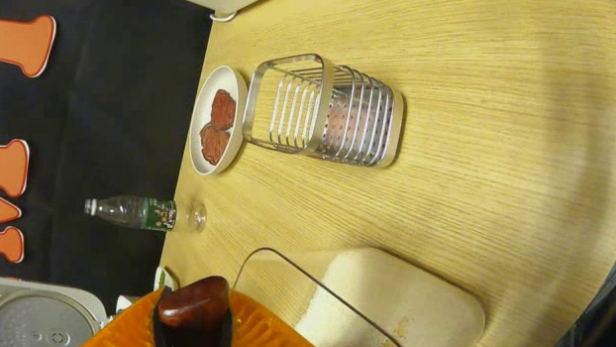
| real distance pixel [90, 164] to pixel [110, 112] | 5.8 in |
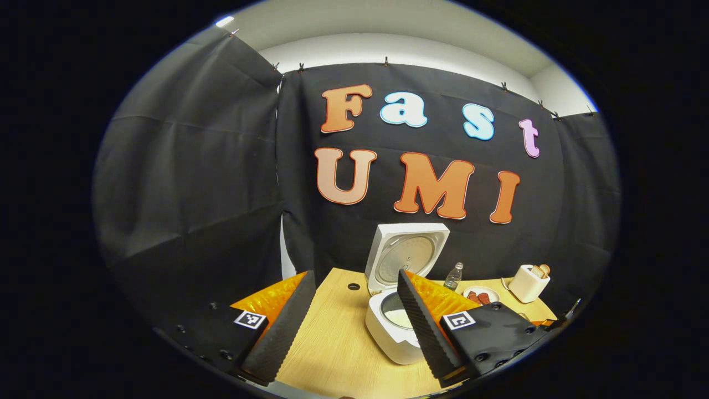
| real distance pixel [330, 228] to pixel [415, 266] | 22.3 in |
